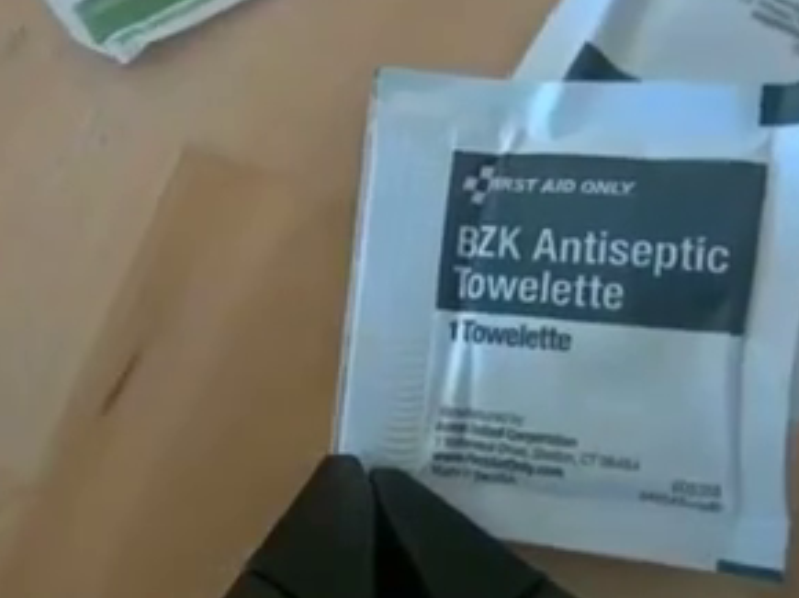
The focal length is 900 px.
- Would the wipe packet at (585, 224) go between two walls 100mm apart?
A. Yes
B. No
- A
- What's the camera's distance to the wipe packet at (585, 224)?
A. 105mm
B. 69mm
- A
